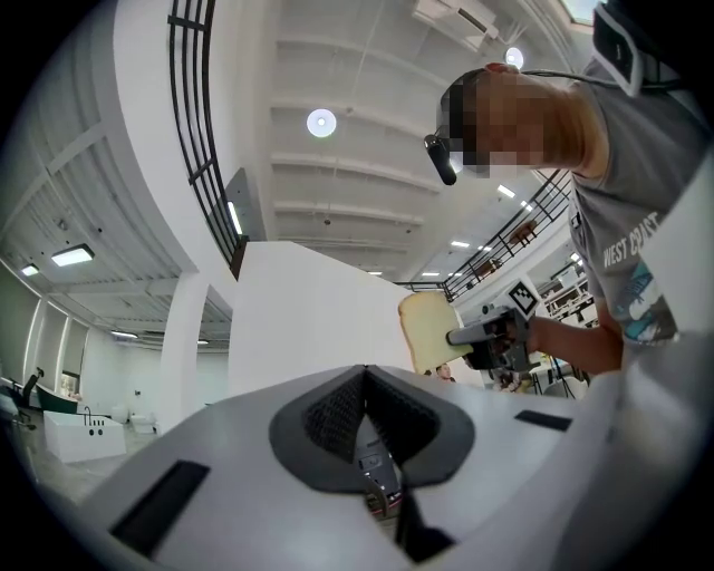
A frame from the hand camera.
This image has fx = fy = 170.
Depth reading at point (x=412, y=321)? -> Estimated at 0.9 feet.
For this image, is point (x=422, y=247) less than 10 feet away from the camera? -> no
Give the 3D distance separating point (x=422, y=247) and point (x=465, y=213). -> About 7.7 feet apart.
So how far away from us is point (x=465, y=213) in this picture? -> 18.5 feet, roughly.
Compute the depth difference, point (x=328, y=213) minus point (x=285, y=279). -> 9.3 feet farther.
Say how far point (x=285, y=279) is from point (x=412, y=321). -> Just about 8.3 feet.
